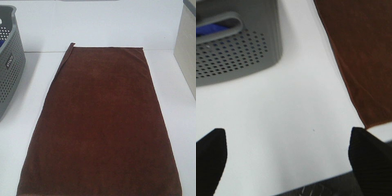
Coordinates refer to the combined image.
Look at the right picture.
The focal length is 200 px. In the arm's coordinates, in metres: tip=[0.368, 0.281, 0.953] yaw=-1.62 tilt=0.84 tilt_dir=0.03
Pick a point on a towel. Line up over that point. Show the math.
Towel: at (374, 61)
Where the gripper would land: (296, 173)
Error right in the picture ≈ 0.157 m
Error up in the picture ≈ 0.205 m
Picture right, in the arm's axes = (cos(yaw), sin(yaw)) = (cos(-1.62), sin(-1.62)) = (-0.049, -0.999)
Picture up, in the arm's axes = (-sin(yaw), cos(yaw)) = (0.999, -0.049)
Move = error right × picture right + error up × picture up = 0.157 × (-0.049, -0.999) + 0.205 × (0.999, -0.049) = (0.197, -0.167) m
Target = tip + move = (0.368, 0.281) + (0.197, -0.167) = (0.565, 0.114) m
Length of the move = √(0.197² + (-0.167)²) = 0.258 m
Lined up to begin with (within 0.02 m)? 0.258 ≥ 0.02, so no
